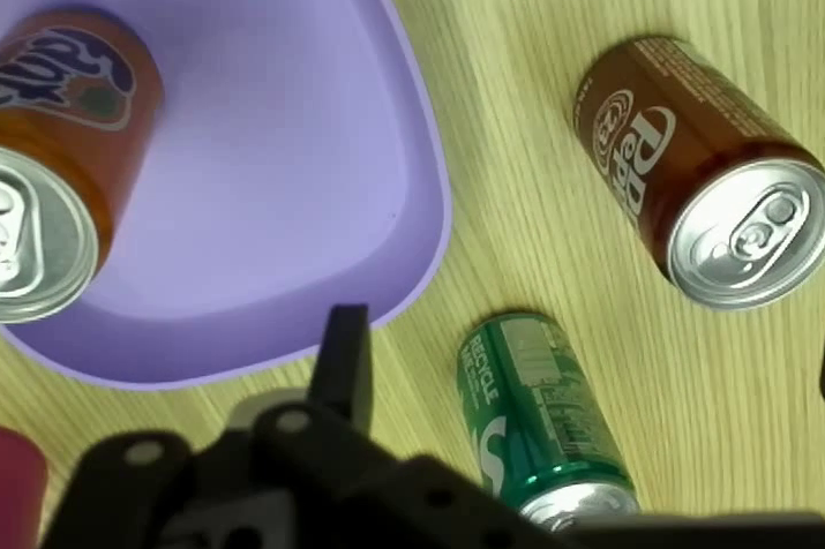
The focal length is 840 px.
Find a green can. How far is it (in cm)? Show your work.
Position in the image: (537, 397)
Edge pixels: (474, 454), (596, 399)
Size in the image = √((596 - 474)² + (454 - 399)²) = 134 px
Real size ≈ 5.4 cm
Distance = focal length · real size / size in the image = 840 · 5.4 / 134 = 33.9 cm
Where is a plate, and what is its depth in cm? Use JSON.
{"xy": [271, 111], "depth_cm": 31.9}
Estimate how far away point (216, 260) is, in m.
0.351
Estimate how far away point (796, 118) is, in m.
0.355
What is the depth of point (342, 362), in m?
0.133
